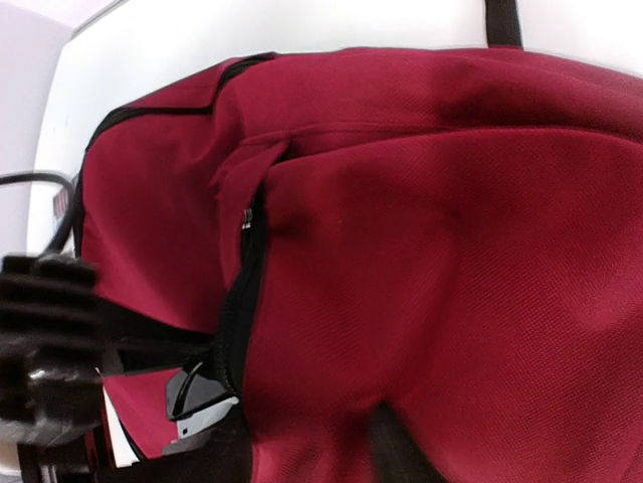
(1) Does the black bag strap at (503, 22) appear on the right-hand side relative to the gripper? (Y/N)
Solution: Y.
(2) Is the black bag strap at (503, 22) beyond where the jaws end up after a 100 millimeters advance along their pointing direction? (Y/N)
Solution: Y.
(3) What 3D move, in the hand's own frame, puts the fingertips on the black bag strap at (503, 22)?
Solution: 128 millimeters right / 142 millimeters up / 167 millimeters forward.
